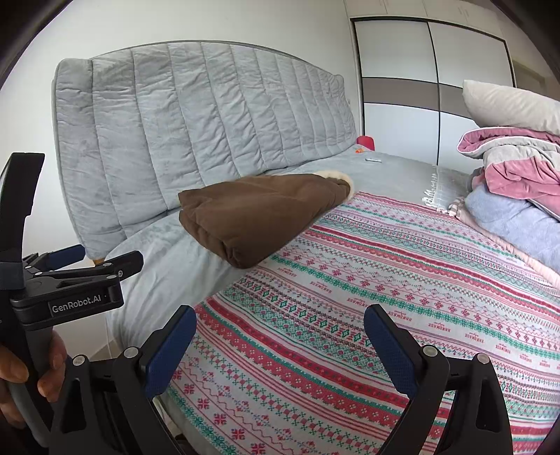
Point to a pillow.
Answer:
[518,105]

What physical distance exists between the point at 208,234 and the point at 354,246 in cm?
32.4

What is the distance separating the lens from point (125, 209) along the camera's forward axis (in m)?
0.431

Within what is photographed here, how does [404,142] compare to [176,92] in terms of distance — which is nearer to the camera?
[176,92]

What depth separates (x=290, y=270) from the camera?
0.413 m

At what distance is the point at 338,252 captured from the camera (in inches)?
17.66

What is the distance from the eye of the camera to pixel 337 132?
44.16 inches

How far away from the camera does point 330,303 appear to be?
13.16 inches

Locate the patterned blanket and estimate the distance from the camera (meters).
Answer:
(403, 298), 0.321 meters

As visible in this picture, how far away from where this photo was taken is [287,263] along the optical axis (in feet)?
1.409

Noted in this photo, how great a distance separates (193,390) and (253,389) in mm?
86

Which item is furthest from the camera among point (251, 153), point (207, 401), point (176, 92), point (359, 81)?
point (359, 81)

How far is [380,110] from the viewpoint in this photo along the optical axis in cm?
160.1

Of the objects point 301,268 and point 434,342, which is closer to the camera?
point 434,342

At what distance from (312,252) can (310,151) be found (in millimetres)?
654

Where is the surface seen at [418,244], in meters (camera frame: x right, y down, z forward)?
(0.335, 0.006, 0.438)

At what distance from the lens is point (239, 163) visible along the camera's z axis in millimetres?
640

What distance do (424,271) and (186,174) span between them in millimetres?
618

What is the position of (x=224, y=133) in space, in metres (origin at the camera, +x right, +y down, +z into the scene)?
(-0.171, -0.333, 0.581)
